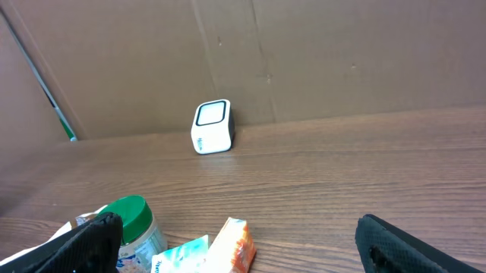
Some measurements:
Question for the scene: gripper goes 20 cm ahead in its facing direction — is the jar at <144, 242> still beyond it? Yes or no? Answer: no
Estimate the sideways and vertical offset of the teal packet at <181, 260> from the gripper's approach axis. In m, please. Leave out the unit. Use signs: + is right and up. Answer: [-0.068, -0.170]
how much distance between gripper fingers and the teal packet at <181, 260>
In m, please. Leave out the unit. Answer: 0.219
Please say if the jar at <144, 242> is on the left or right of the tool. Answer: left
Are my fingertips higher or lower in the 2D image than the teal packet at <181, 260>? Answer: higher
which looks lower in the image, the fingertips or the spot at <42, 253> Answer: the spot at <42, 253>
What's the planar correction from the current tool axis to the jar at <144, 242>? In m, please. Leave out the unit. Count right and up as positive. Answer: [-0.115, -0.164]
